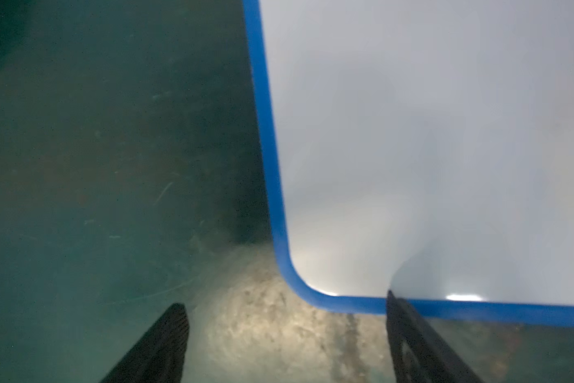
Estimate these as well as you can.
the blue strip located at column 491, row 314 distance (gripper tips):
7.2 cm
